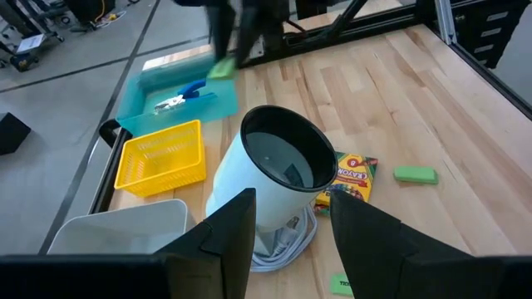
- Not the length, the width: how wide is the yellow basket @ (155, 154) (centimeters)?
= 17.3
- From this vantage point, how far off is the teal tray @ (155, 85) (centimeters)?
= 76.6
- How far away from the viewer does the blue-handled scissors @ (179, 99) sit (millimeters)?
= 664
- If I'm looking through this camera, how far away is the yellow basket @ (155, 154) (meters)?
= 0.582
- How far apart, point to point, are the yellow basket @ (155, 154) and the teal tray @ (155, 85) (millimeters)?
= 278
